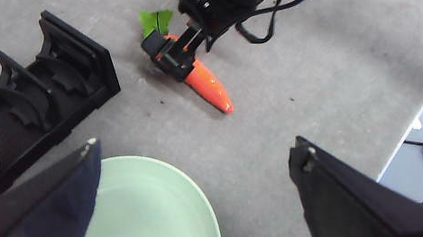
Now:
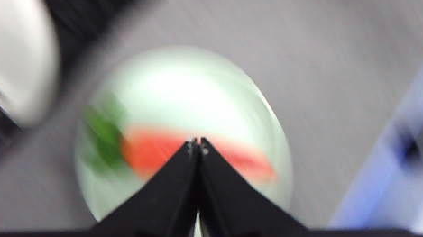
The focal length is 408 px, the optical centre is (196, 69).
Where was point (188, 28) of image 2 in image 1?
[145, 128]
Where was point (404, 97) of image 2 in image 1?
hidden
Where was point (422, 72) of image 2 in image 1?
hidden
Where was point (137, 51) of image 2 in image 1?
hidden
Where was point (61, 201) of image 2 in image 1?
out of view
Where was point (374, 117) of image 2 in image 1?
hidden
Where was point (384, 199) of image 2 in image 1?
out of view
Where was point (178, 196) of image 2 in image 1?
on the gripper
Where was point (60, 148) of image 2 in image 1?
out of view
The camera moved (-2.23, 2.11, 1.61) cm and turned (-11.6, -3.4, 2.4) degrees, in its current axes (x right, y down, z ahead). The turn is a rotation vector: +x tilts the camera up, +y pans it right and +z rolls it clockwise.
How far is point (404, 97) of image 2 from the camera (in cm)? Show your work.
In image 1: hidden, so can't triangulate
Depth by eye ≈ 42.2 cm
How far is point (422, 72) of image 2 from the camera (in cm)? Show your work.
In image 1: hidden, so can't triangulate
Depth by eye ≈ 43.3 cm
